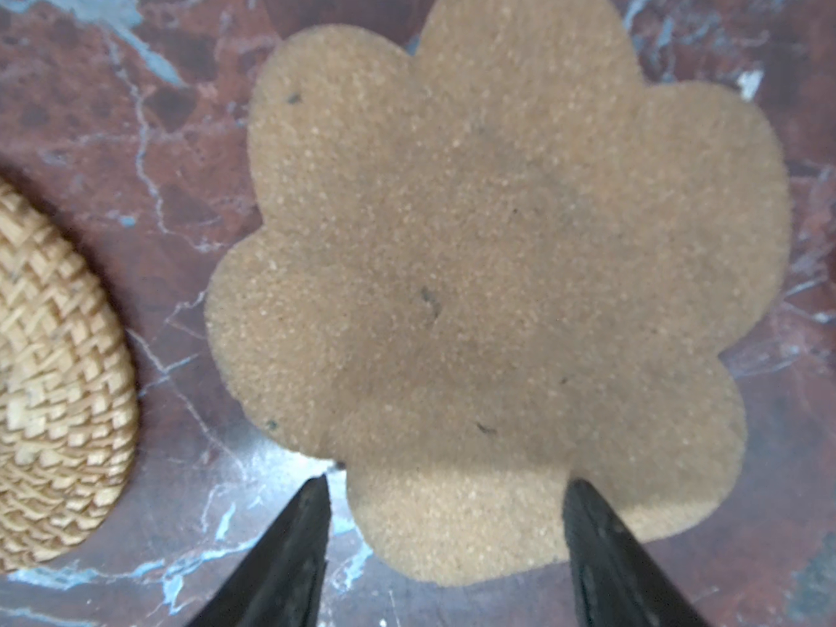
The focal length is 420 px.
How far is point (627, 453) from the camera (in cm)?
9.3
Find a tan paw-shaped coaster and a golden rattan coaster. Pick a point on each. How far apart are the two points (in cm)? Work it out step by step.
Tan paw-shaped coaster: at (511, 261), depth ≈ 8.4 cm
Golden rattan coaster: at (1, 412), depth ≈ 9.8 cm
Difference across the image ≈ 12.1 cm
Depth difference = 9.8 - 8.4 = 1.4 cm
Distance = √(difference across the image² + depth difference²) = √(12.1² + 1.4²) = 12.2 cm
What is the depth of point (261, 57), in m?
0.081
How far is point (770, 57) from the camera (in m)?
0.078
